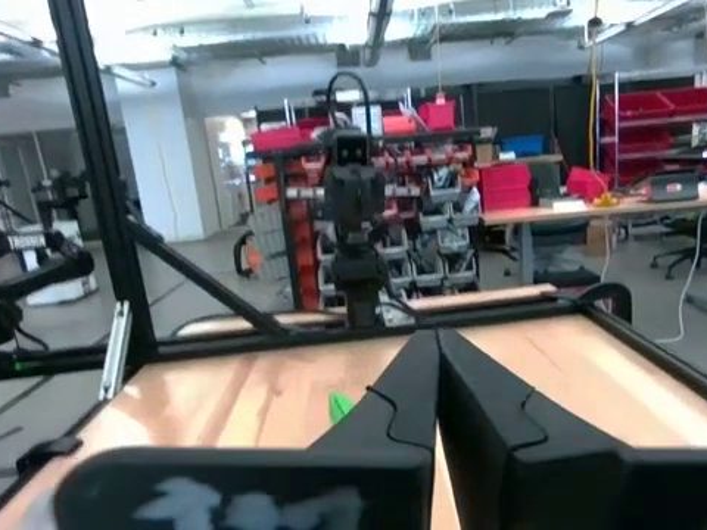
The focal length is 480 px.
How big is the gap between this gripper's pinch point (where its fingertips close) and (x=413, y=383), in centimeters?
3.3

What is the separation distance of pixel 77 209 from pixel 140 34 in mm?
1869

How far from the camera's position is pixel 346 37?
169.32 inches

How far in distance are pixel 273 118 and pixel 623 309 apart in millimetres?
2779

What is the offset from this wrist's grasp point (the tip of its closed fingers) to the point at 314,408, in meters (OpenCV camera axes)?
(-0.063, 0.148, 0.455)

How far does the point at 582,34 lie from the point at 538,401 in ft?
16.555

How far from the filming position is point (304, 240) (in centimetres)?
240.5

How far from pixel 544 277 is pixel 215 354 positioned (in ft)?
7.137

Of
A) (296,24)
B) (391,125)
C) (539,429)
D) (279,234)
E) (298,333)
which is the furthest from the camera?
(296,24)

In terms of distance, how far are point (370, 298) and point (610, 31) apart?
4.631 metres

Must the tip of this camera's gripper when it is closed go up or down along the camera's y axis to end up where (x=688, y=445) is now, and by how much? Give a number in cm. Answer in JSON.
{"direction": "down", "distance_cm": 14.3}

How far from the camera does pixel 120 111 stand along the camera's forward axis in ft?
15.579

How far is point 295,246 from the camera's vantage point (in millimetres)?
2422

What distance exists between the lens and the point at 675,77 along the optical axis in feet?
11.423

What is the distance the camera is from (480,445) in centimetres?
6.8

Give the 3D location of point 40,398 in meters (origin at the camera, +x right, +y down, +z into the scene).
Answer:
(-1.572, 0.673, 2.526)

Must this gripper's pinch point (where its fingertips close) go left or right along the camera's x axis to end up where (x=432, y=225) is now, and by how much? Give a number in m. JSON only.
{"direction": "right", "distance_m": 0.323}

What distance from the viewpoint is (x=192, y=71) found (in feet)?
15.411

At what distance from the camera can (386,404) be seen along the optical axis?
6.9cm

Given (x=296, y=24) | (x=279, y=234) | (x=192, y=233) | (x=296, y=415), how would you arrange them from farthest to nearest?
(x=192, y=233), (x=296, y=24), (x=279, y=234), (x=296, y=415)

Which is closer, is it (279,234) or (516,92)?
(279,234)

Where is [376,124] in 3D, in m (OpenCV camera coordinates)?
(0.103, -0.610, 2.086)

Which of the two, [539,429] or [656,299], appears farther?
[656,299]

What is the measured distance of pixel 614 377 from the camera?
53.2 cm

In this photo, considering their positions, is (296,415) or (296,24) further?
(296,24)

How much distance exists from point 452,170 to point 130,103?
389.0 centimetres

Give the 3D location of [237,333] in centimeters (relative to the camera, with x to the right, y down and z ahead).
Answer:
(-18.1, 10.9, 77.6)
